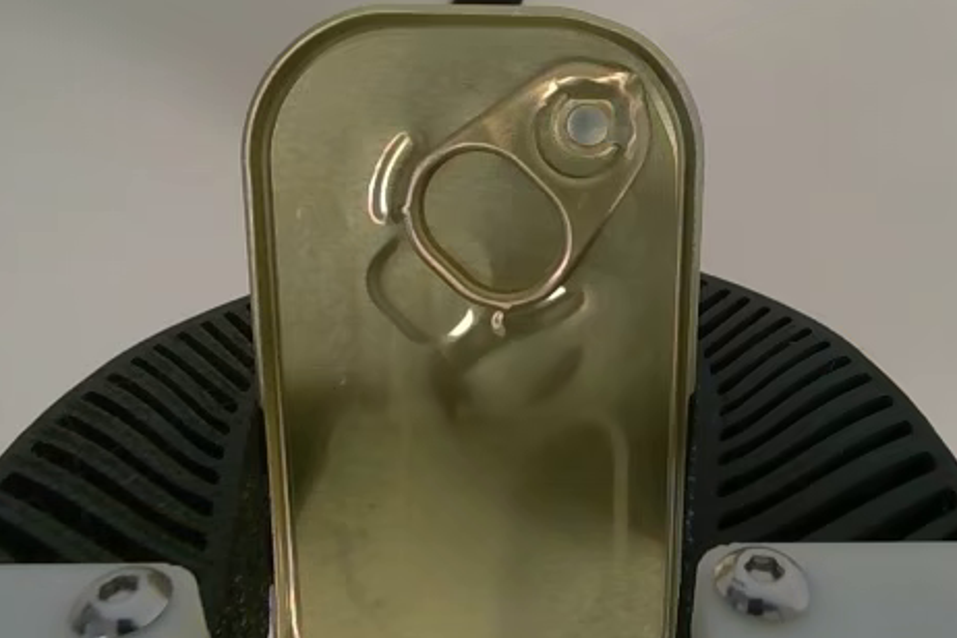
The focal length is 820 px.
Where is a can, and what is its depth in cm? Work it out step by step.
Pixel: (473, 179)
Edges: (262, 379), (692, 379)
Apparent span = 692 - 262 = 430 px
True span ≈ 4.9 cm
Distance from the camera = focal length · true span / apparent span = 820 · 4.9 / 430 = 9.3 cm
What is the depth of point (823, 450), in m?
0.083
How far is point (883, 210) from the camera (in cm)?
37.6
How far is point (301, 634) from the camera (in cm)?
9.6
